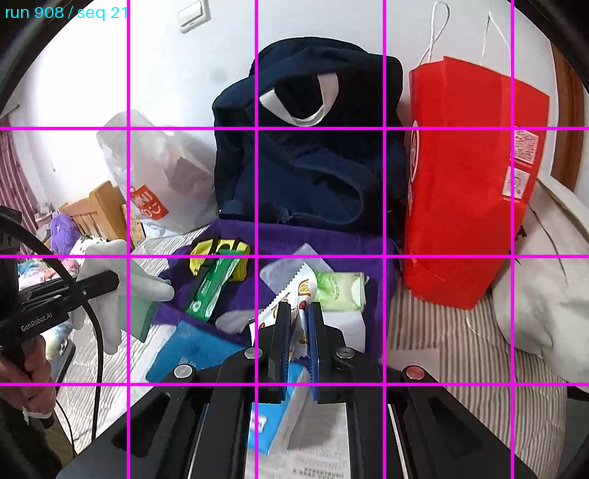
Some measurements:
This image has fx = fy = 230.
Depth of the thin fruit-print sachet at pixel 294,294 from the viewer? 0.135 metres.
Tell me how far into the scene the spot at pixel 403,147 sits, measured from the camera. 0.304 metres.
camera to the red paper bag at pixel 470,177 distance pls 0.146 metres.
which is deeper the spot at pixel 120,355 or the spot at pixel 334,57 The spot at pixel 120,355.
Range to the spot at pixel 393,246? 0.298 metres.
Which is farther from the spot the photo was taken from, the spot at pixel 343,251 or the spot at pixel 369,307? The spot at pixel 343,251.
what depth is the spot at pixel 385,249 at 0.300 metres.
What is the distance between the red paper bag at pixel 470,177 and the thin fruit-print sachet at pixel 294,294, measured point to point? 0.176 metres.
